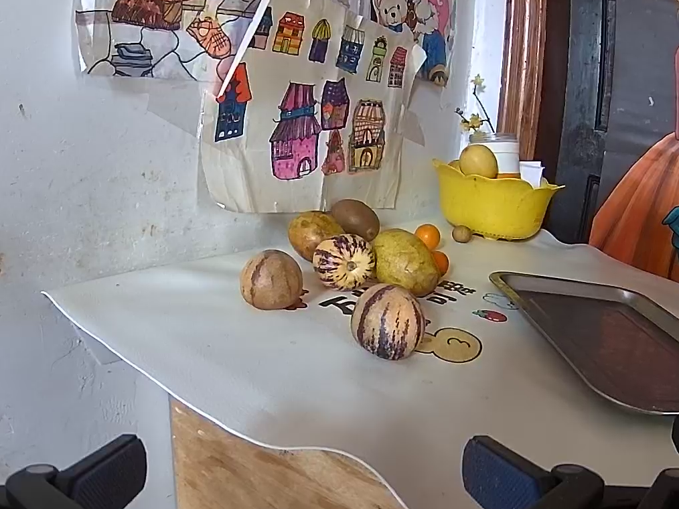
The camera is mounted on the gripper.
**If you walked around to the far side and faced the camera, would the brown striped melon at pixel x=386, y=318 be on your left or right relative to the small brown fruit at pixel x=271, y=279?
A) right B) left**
B) left

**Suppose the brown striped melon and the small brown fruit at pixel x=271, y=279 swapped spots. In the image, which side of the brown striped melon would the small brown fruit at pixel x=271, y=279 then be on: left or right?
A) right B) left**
A) right

